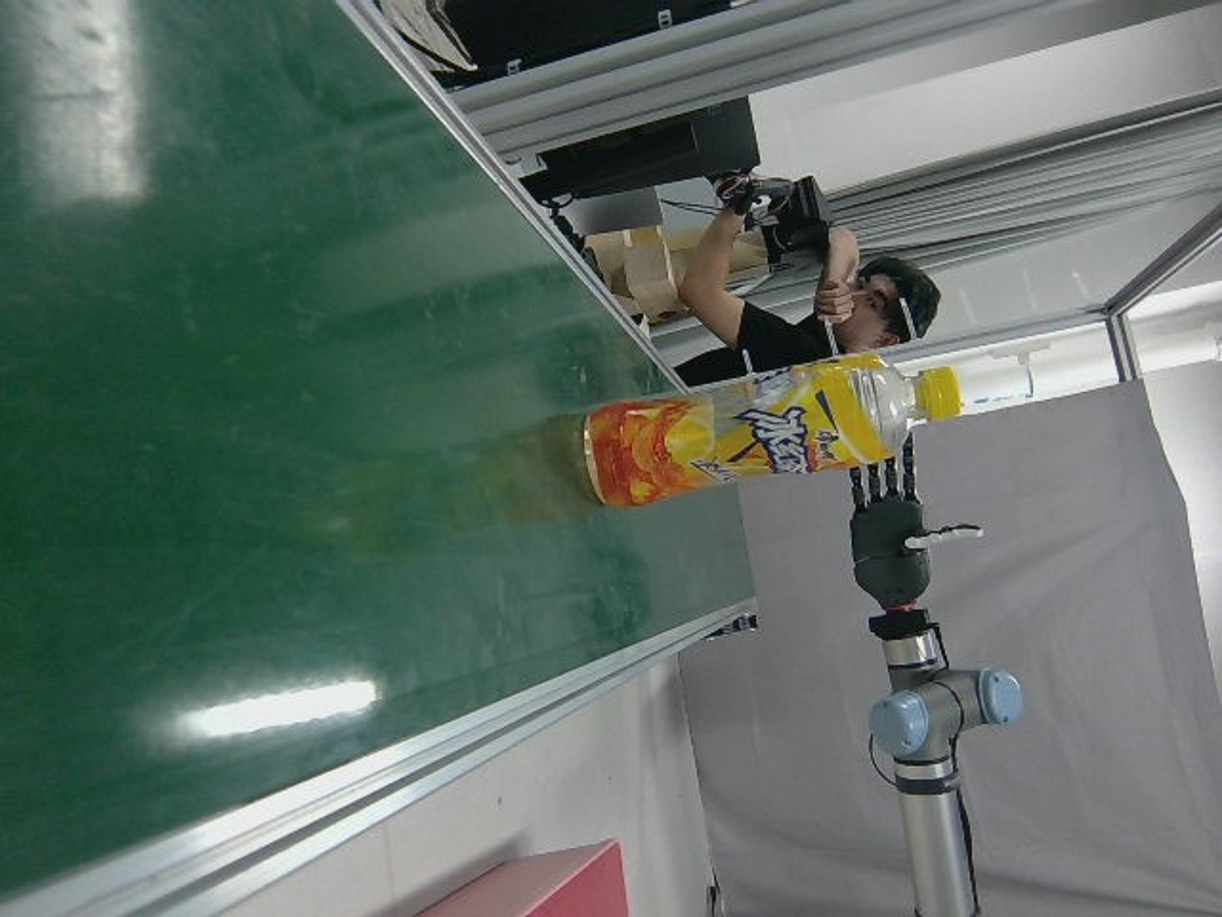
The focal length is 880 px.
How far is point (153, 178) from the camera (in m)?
0.19
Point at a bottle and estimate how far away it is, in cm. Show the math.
Location: (791, 438)
Edges: (763, 376), (780, 470)
Size in the image = √((780 - 763)² + (470 - 376)²) = 96 px
True size ≈ 5.7 cm
Depth = focal length · true size / size in the image = 880 · 5.7 / 96 = 52.2 cm
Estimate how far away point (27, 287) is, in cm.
15.0
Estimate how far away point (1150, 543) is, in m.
1.53
